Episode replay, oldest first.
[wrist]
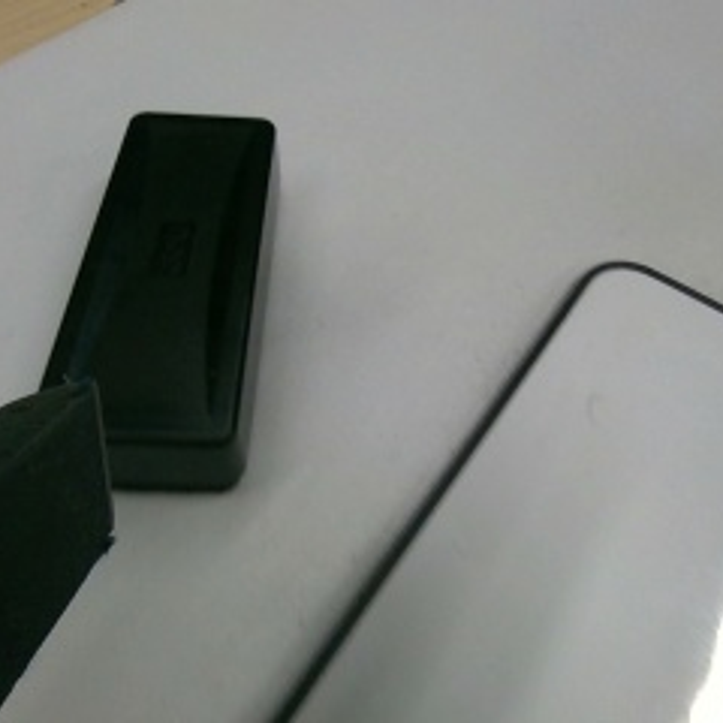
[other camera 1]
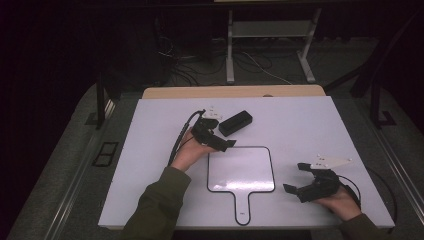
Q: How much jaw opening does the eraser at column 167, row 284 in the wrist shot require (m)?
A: Roughly 0.049m.
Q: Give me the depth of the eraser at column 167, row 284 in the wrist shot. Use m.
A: Roughly 0.176m.
